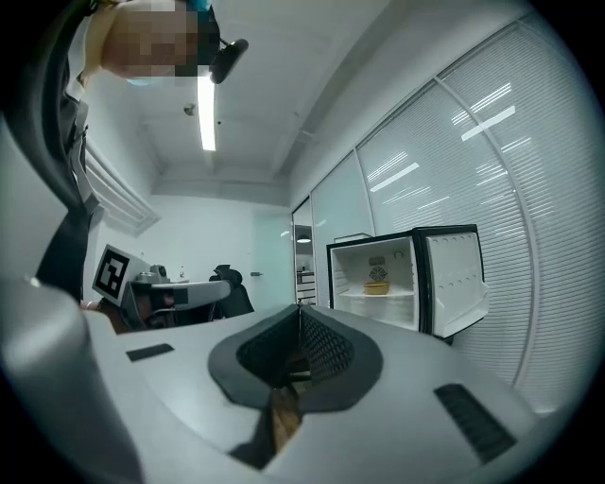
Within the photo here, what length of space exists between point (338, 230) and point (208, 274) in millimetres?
2322

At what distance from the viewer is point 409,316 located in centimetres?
56.6

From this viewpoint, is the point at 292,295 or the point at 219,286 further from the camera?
the point at 292,295

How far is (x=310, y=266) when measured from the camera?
292.2 centimetres

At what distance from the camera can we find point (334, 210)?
5.830 ft

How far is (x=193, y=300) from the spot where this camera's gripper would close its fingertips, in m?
0.124

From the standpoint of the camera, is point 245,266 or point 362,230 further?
point 245,266

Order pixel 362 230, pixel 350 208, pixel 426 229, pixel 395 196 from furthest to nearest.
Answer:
pixel 350 208, pixel 362 230, pixel 395 196, pixel 426 229

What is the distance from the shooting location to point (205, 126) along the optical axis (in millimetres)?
1318

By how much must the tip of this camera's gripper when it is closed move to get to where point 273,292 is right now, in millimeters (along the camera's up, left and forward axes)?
(-1002, 559, 2544)

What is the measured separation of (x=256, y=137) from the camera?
231.7cm

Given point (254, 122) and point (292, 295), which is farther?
point (292, 295)

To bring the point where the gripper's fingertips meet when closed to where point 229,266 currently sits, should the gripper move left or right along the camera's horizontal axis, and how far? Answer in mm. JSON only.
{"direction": "left", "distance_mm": 1294}

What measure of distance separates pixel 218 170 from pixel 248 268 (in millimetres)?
2278

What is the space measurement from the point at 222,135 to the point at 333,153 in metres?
2.064

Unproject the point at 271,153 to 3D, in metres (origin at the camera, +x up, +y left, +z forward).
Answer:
(1.839, 0.669, 2.789)

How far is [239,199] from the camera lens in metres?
2.823

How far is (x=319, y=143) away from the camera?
2.141 meters

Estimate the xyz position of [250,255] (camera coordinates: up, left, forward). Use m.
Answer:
(-0.332, 1.015, 2.646)

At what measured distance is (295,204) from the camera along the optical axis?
9.732 feet

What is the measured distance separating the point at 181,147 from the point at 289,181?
2.509 meters

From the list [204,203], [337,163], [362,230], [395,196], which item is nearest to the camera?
[395,196]

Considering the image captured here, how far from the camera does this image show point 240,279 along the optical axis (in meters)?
1.175

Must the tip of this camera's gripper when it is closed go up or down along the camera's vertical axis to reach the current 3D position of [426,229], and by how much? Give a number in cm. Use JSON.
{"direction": "up", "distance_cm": 8.8}

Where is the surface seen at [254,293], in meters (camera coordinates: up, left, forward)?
(-1.033, 0.899, 2.504)

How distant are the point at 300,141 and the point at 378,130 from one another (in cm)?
162.2

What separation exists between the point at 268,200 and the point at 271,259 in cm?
130.7
